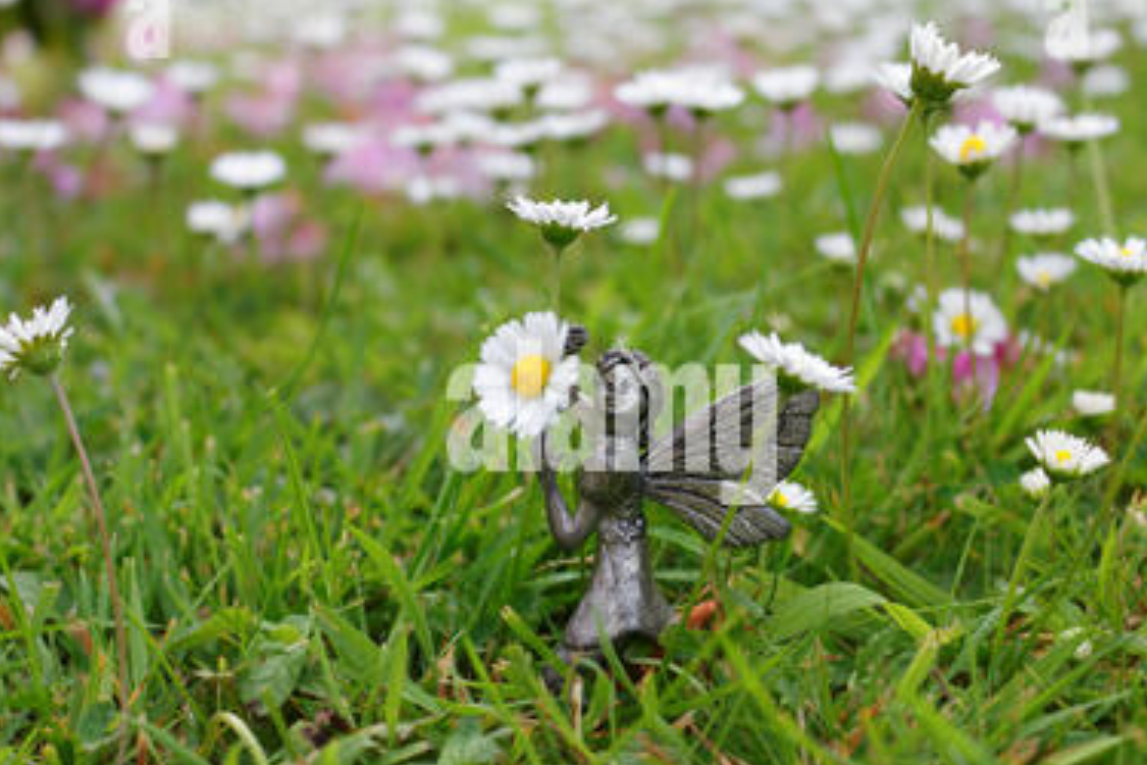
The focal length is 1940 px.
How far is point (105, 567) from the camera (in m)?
0.436
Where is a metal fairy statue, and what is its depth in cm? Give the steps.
Pixel: (665, 478)
Opposite edges: (561, 653), (772, 374)
Apparent span = √((772 - 561)² + (653 - 374)²) = 350 px
Actual span ≈ 6.9 cm
Distance from the camera = focal length · actual span / apparent span = 1940 · 6.9 / 350 = 38.2 cm
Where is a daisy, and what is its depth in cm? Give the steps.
Pixel: (524, 374)
Opposite edges: (509, 429), (542, 313)
Apparent span = √((542 - 509)² + (429 - 313)²) = 121 px
Actual span ≈ 2.3 cm
Distance from the camera = focal length · actual span / apparent span = 1940 · 2.3 / 121 = 36.9 cm
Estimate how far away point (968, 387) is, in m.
0.491
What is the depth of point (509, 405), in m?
0.365
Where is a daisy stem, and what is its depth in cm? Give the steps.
Pixel: (848, 347)
Opposite edges: (854, 573), (909, 108)
Apparent span = √((909 - 854)² + (573 - 108)²) = 468 px
Actual span ≈ 9.4 cm
Distance from the camera = focal length · actual span / apparent span = 1940 · 9.4 / 468 = 39.0 cm
